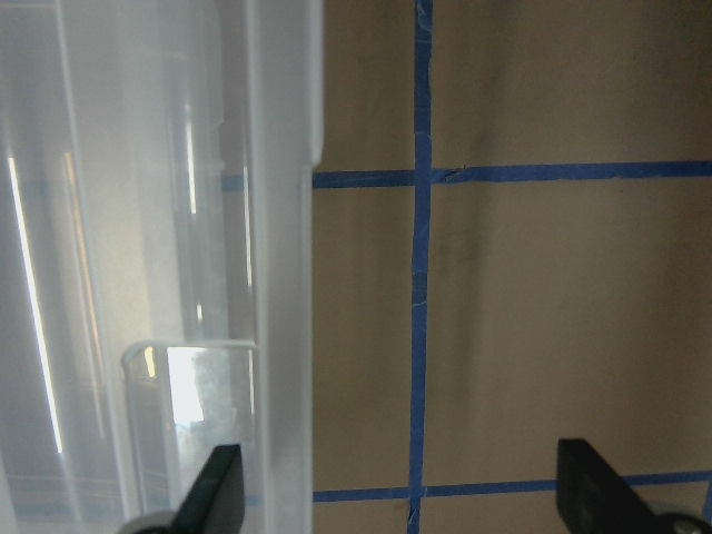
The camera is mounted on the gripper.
- estimated 3D distance, the surface at x=340, y=427 to the surface at x=451, y=246: 152 millimetres
- the surface at x=427, y=95 to the surface at x=394, y=60 straight line: 27 millimetres
- the surface at x=507, y=120 distance from viewpoint: 308 millimetres
- the surface at x=394, y=60 depth value: 294 millimetres
- dist the surface at x=507, y=120 to the surface at x=536, y=231: 73 millimetres
- depth at the surface at x=327, y=51: 291 millimetres
- the surface at x=340, y=427 vs the surface at x=427, y=95 nearer: the surface at x=427, y=95
